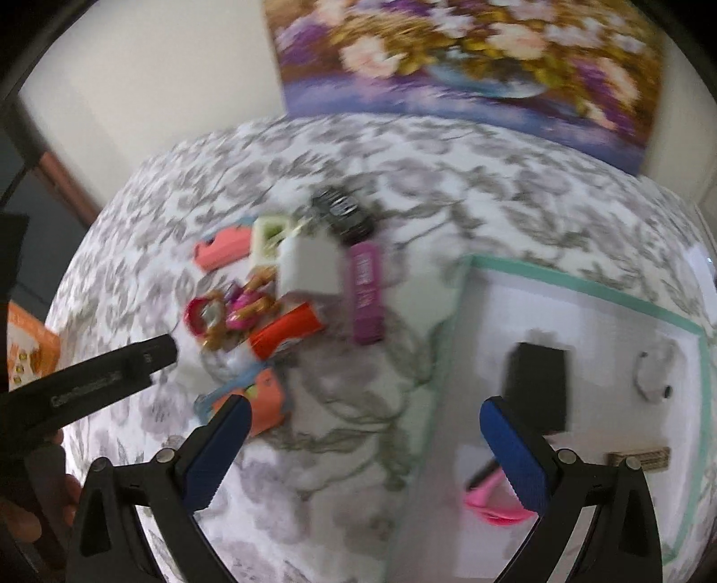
Query: Depth estimate for point (181, 203), please. Tell me briefly.
Result: Point (181, 203) sits about 12.2 inches away.
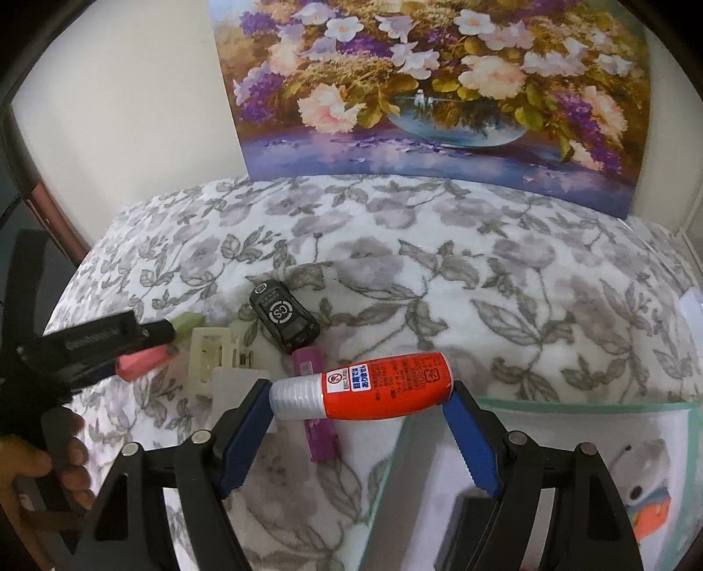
Query: Depth estimate for point (326, 464), please. Tell me briefly.
Result: Point (326, 464) sits about 6.0 inches away.
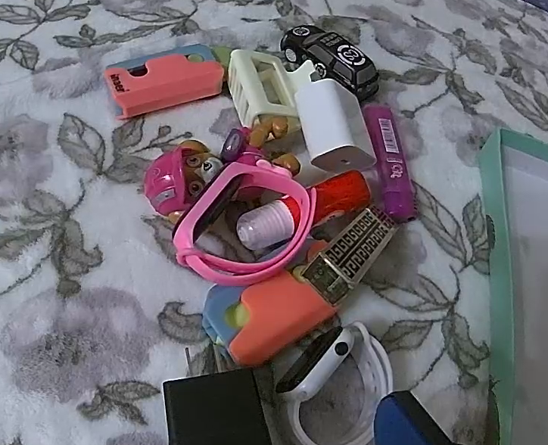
Query: Depth estimate for point (452, 300), please. Tell me briefly.
Result: Point (452, 300) sits about 9.6 inches away.
